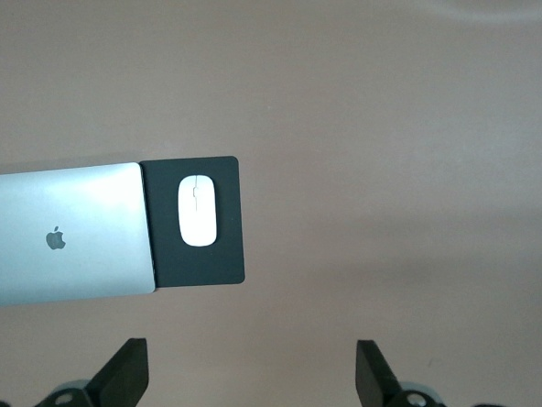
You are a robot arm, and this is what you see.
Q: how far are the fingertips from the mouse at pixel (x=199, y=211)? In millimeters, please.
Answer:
about 427 mm
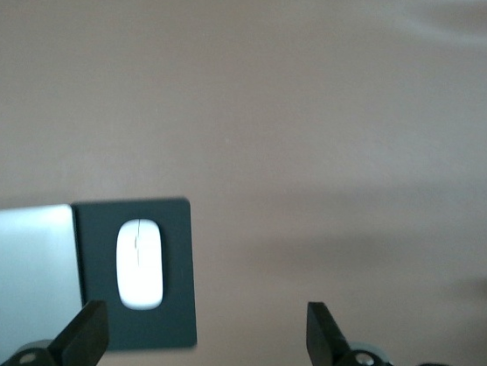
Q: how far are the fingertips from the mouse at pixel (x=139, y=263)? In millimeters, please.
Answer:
about 305 mm
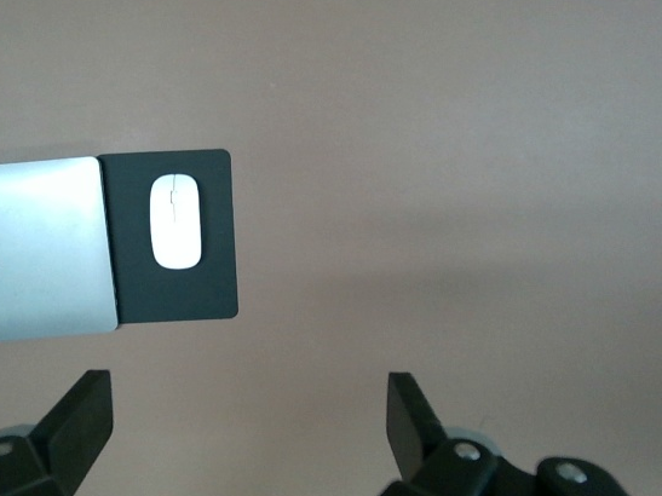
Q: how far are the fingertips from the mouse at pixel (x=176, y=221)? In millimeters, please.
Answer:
about 418 mm
